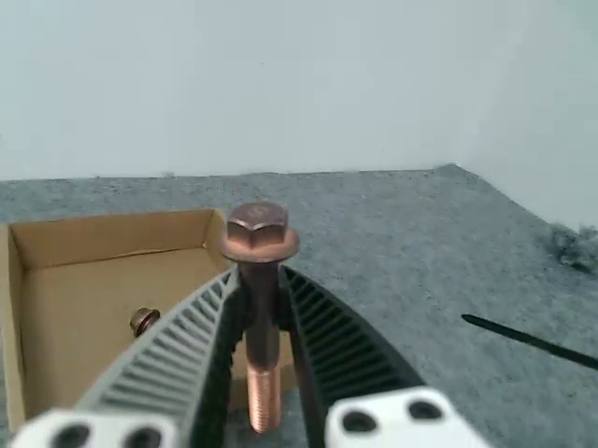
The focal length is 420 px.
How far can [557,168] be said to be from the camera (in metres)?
0.579

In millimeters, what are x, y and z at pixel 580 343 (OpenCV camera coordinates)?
(242, 99, 362)

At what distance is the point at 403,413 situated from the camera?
7.0cm

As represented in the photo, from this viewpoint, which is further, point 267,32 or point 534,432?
point 267,32

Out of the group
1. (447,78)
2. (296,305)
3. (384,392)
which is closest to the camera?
(384,392)

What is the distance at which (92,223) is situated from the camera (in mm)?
301

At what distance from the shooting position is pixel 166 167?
0.442 meters

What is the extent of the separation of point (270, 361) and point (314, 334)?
41 millimetres

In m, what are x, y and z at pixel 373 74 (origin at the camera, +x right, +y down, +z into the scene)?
(0.089, -0.184, 0.506)

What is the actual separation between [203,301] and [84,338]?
0.671 feet

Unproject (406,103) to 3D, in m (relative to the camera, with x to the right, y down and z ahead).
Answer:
(0.143, -0.165, 0.559)

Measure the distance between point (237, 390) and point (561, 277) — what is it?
1.229 feet

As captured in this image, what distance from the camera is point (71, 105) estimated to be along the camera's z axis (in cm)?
36.4

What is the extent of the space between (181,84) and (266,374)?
13.36 inches

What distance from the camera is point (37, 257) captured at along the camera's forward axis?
302mm

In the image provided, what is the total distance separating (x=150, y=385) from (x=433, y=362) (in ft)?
0.837

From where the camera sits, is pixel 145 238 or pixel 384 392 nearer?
pixel 384 392

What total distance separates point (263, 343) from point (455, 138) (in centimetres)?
60.7

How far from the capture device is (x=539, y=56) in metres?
0.582

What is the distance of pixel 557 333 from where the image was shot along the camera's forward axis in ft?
1.205

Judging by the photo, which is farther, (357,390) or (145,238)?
(145,238)

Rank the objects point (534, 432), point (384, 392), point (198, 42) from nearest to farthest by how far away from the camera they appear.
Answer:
point (384, 392) < point (534, 432) < point (198, 42)

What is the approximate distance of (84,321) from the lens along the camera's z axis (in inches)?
10.92
